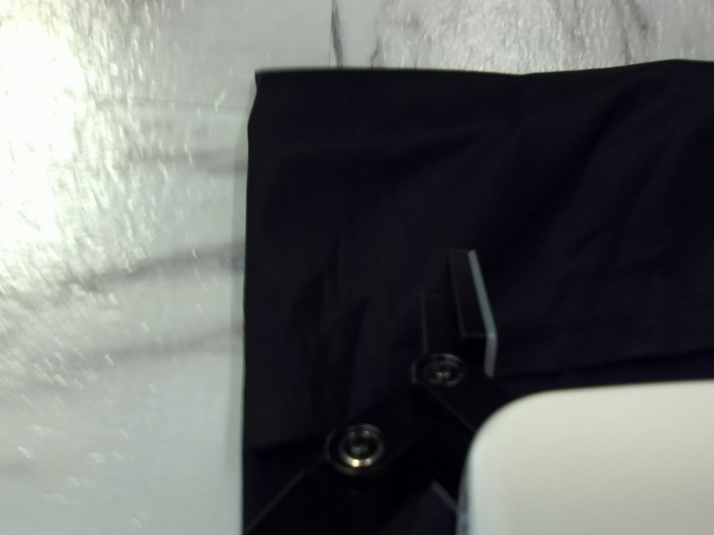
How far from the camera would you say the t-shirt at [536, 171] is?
The t-shirt at [536, 171] sits about 252 mm away.

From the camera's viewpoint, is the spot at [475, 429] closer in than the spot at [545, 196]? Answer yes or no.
Yes.

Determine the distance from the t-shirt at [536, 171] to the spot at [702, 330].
It's about 111 mm.

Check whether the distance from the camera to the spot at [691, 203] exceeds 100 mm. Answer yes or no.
Yes.

